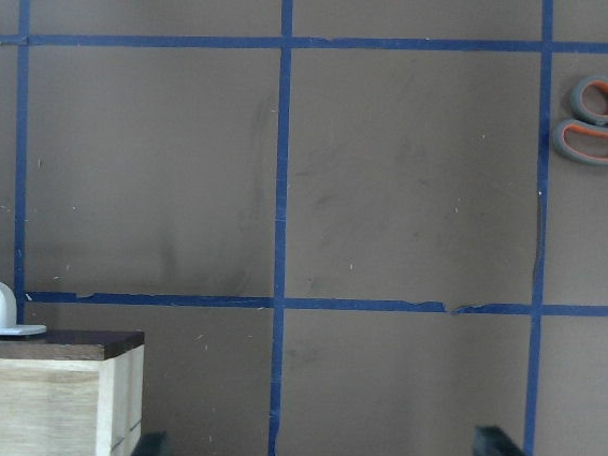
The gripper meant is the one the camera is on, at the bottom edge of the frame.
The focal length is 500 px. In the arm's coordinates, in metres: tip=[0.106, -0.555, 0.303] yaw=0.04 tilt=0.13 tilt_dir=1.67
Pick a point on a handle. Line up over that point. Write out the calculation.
Handle: pixel (575, 126)
Going straight down, the gripper lands at: (299, 328)
Gap right in the image ≈ 0.247 m
Gap up in the image ≈ 0.175 m
Image right, in the arm's axes = (cos(yaw), sin(yaw)) = (cos(0.04), sin(0.04)) = (0.999, 0.040)
Image up, in the arm's axes = (-sin(yaw), cos(yaw)) = (-0.040, 0.999)
Move = gap right × image right + gap up × image up = 0.247 × (0.999, 0.040) + 0.175 × (-0.040, 0.999) = (0.240, 0.185) m
Goal = tip + move = (0.106, -0.555) + (0.240, 0.185) = (0.346, -0.370) m
Distance to move = √(0.240² + 0.185²) = 0.303 m
Already lined up (within 0.02 m)? 0.303 ≥ 0.02, so no
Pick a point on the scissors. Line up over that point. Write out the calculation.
Scissors: pixel (604, 126)
Going straight down, the gripper lands at: (299, 328)
Gap right in the image ≈ 0.275 m
Gap up in the image ≈ 0.176 m
Image right, in the arm's axes = (cos(yaw), sin(yaw)) = (cos(0.04), sin(0.04)) = (0.999, 0.040)
Image up, in the arm's axes = (-sin(yaw), cos(yaw)) = (-0.040, 0.999)
Move = gap right × image right + gap up × image up = 0.275 × (0.999, 0.040) + 0.176 × (-0.040, 0.999) = (0.268, 0.187) m
Goal = tip + move = (0.106, -0.555) + (0.268, 0.187) = (0.374, -0.368) m
Distance to move = √(0.268² + 0.187²) = 0.327 m
Already lined up (within 0.02 m)? 0.327 ≥ 0.02, so no
